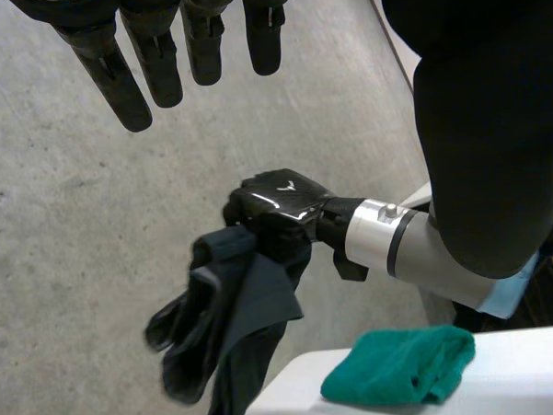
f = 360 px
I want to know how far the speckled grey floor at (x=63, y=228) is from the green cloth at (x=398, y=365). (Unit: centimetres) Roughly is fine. Roughly 60 centimetres in a straight line.
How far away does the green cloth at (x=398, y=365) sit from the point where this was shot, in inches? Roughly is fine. It's roughly 22 inches from the lens.
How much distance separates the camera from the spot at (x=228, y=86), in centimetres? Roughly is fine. Maybe 105 centimetres.
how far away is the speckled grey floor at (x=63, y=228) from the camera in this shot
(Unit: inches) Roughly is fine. It's about 25 inches away.
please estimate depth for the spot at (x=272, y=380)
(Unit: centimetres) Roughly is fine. It's about 85 centimetres away.
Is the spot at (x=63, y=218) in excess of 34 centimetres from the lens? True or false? True
